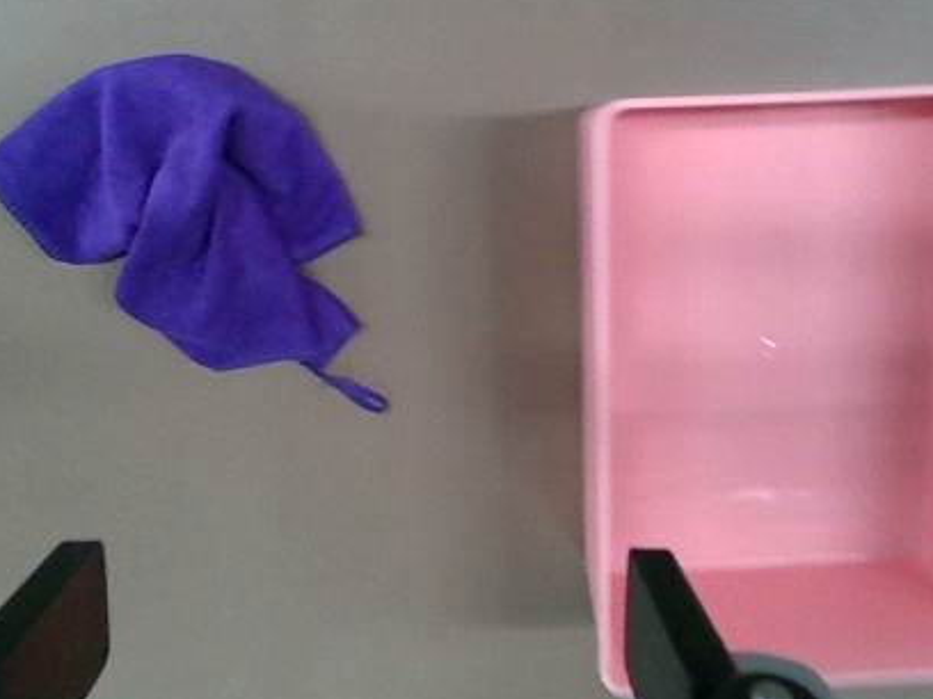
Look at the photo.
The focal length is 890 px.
Q1. To aim straight at the purple cloth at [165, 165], how far up or down in the gripper frame should the gripper travel? Reply in plain English.
A1. Estimate: 2.5 inches up.

Q2. How far away does the pink bin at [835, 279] sit from the point where this was shot? Reply in plain English.
A2. 20.9 inches, roughly.

Q3. The gripper must shift which way to line up with the purple cloth, left or right? Reply in plain English.
A3. I'd say left.

Q4. How far in the gripper's pointing direction does the purple cloth lie beyond the fingertips? Reply in plain English.
A4. Approx. 13.2 inches.

